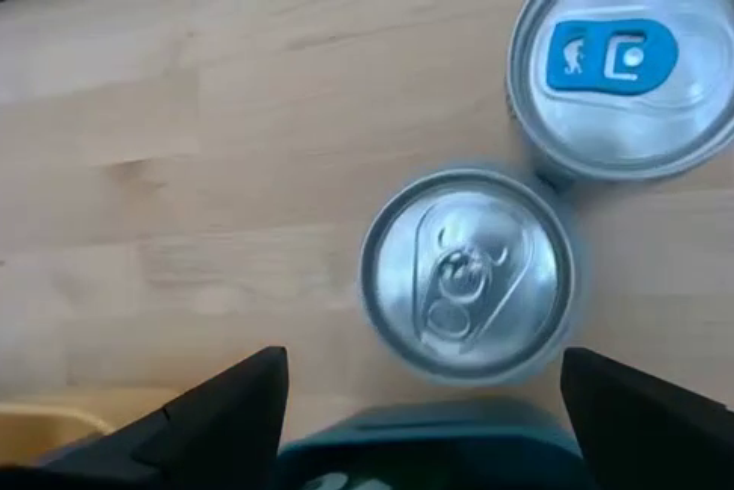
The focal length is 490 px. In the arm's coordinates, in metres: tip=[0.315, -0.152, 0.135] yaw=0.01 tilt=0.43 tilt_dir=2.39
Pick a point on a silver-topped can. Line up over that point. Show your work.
Silver-topped can: at (468, 276)
Spot straight below the gripper: (441, 343)
Error right in the image ≈ 0.007 m
Error up in the image ≈ 0.018 m
Image right, in the arm's axes = (cos(yaw), sin(yaw)) = (cos(0.01), sin(0.01)) = (1.000, 0.010)
Image up, in the arm's axes = (-sin(yaw), cos(yaw)) = (-0.010, 1.000)
Move = error right × image right + error up × image up = 0.007 × (1.000, 0.010) + 0.018 × (-0.010, 1.000) = (0.007, 0.018) m
Goal = tip + move = (0.315, -0.152) + (0.007, 0.018) = (0.322, -0.134) m
Distance to move = √(0.007² + 0.018²) = 0.019 m
Lined up already (within 0.02 m)? 0.019 < 0.02, so yes
